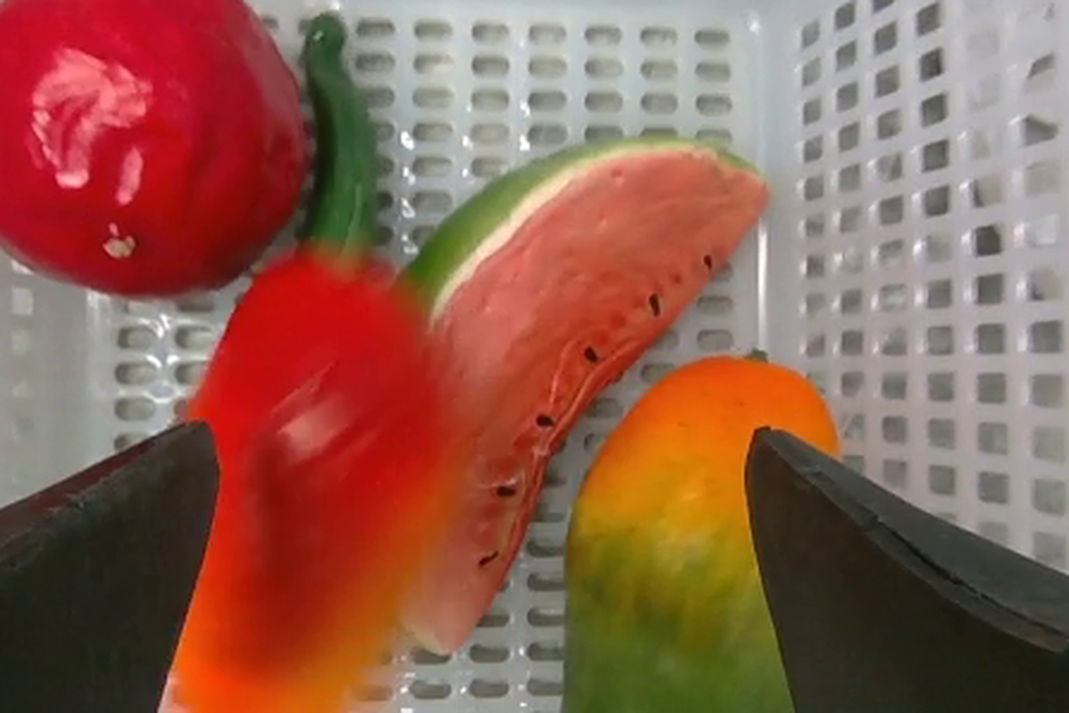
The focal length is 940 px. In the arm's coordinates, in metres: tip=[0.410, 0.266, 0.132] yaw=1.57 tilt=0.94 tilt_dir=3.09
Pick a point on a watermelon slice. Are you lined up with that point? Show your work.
Watermelon slice: at (576, 318)
Where the gripper would land, going straight down: (472, 434)
Error right in the image ≈ 0.025 m
Error up in the image ≈ 0.028 m
Image right, in the arm's axes = (cos(yaw), sin(yaw)) = (cos(1.57), sin(1.57)) = (0.001, 1.000)
Image up, in the arm's axes = (-sin(yaw), cos(yaw)) = (-1.000, 0.001)
Move = error right × image right + error up × image up = 0.025 × (0.001, 1.000) + 0.028 × (-1.000, 0.001) = (-0.028, 0.025) m
New position = tip + move = (0.410, 0.266) + (-0.028, 0.025) = (0.382, 0.291) m
Length of the move = √((-0.028)² + 0.025²) = 0.038 m
Lined up (within 0.02 m)? 0.038 ≥ 0.02, so no
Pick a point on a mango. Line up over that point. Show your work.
Mango: at (683, 604)
Where the gripper would land, going straight down: (472, 434)
Error right in the image ≈ 0.045 m
Error up in the image ≈ -0.036 m
Image right, in the arm's axes = (cos(yaw), sin(yaw)) = (cos(1.57), sin(1.57)) = (0.001, 1.000)
Image up, in the arm's axes = (-sin(yaw), cos(yaw)) = (-1.000, 0.001)
Move = error right × image right + error up × image up = 0.045 × (0.001, 1.000) + (-0.036) × (-1.000, 0.001) = (0.036, 0.045) m
New position = tip + move = (0.410, 0.266) + (0.036, 0.045) = (0.446, 0.311) m
Length of the move = √(0.036² + 0.045²) = 0.058 m
Lined up to begin with (within 0.02 m)? 0.058 ≥ 0.02, so no
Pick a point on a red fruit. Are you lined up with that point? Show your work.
Red fruit: at (122, 115)
Where the gripper would land, going straight down: (472, 434)
Error right in the image ≈ -0.068 m
Error up in the image ≈ 0.063 m
Image right, in the arm's axes = (cos(yaw), sin(yaw)) = (cos(1.57), sin(1.57)) = (0.001, 1.000)
Image up, in the arm's axes = (-sin(yaw), cos(yaw)) = (-1.000, 0.001)
Move = error right × image right + error up × image up = -0.068 × (0.001, 1.000) + 0.063 × (-1.000, 0.001) = (-0.063, -0.068) m
New position = tip + move = (0.410, 0.266) + (-0.063, -0.068) = (0.347, 0.198) m
Length of the move = √((-0.063)² + (-0.068)²) = 0.093 m
Lined up (within 0.02 m)? 0.093 ≥ 0.02, so no
